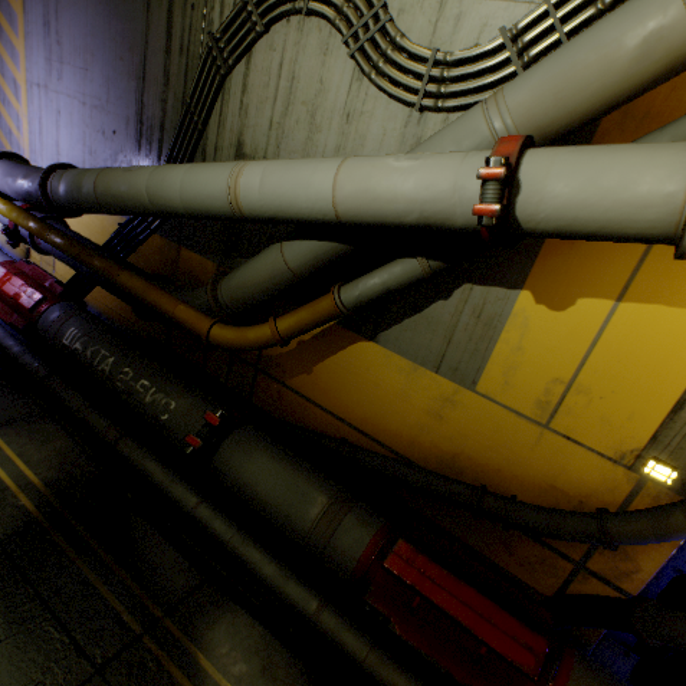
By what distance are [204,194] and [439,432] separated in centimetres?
314

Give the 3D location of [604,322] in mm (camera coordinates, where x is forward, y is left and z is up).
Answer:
(3721, -1983, 145)

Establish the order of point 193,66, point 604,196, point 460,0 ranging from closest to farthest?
point 604,196 → point 460,0 → point 193,66

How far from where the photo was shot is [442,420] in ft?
15.2

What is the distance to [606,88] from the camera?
2.83 metres

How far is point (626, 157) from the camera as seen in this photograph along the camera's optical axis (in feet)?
8.09

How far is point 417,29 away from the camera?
12.8 ft

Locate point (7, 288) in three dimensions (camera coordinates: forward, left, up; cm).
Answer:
(630, 487, 79)

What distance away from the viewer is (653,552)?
3921 millimetres

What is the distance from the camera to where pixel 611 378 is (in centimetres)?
378

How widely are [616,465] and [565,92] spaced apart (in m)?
2.82

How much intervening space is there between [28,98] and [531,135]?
7.94m

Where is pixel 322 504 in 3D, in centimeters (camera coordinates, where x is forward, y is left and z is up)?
(424, 20, -150)

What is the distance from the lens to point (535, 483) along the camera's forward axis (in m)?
4.28

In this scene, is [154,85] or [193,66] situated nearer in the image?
[193,66]

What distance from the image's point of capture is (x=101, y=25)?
19.1 feet

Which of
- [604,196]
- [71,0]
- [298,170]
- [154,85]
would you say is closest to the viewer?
[604,196]

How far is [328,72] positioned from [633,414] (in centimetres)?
396

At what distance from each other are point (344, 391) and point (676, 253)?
130 inches

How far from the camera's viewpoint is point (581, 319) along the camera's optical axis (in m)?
3.80

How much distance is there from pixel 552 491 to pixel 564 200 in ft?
8.93

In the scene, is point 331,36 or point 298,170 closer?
point 298,170

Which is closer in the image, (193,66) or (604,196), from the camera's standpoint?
(604,196)
